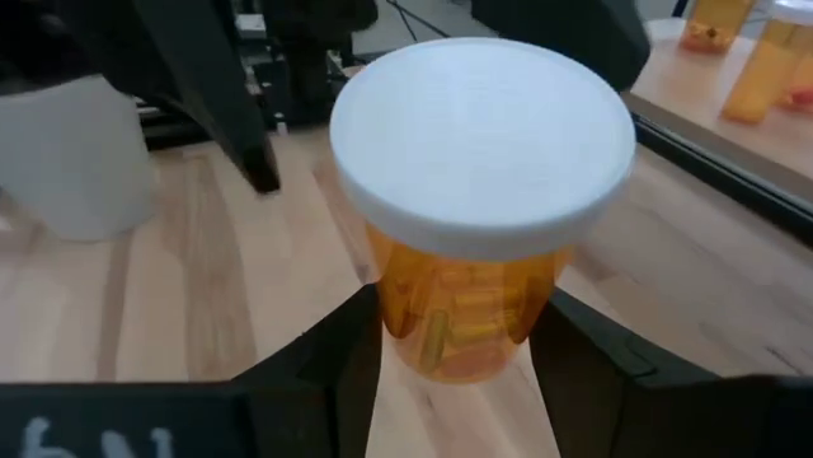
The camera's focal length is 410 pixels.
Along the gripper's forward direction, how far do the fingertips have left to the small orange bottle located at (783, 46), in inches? 5.7 in
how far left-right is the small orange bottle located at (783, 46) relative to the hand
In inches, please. 7.6 in right
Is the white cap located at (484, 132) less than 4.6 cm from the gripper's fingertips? no
